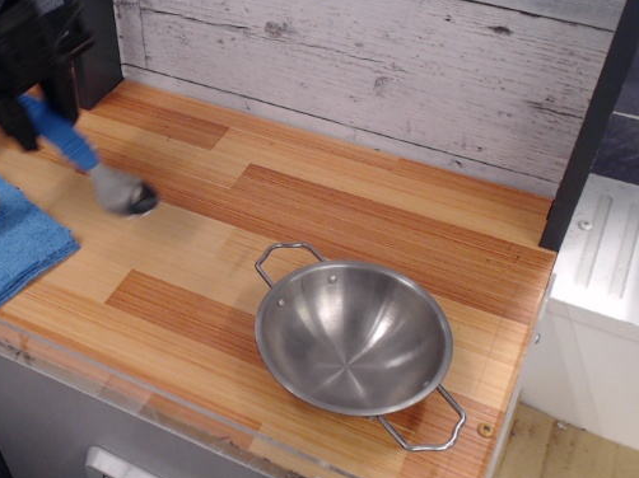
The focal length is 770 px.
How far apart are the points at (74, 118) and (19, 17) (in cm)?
10.0
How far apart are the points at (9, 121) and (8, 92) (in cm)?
1.7
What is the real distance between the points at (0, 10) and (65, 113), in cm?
10.5
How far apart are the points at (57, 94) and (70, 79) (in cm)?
1.4
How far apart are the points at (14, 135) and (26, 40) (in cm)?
7.3
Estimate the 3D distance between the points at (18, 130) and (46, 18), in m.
0.067
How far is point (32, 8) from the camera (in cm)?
39.6
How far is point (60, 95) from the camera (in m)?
0.470
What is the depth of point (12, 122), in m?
0.452
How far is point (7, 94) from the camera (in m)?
0.443
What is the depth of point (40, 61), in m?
0.417
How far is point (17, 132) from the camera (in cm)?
45.9
